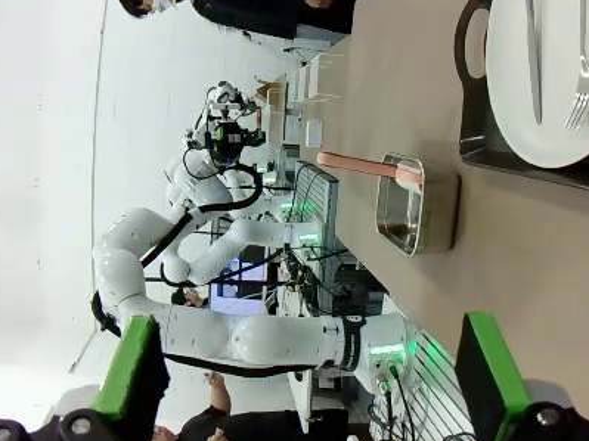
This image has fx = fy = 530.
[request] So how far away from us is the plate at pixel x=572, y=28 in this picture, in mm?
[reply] 410 mm
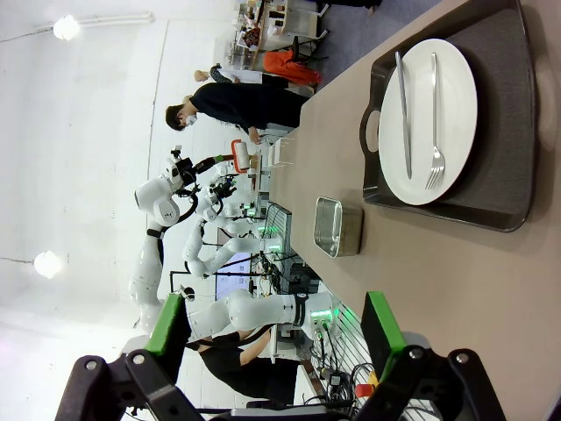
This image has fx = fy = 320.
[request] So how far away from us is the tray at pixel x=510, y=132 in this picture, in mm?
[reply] 288 mm
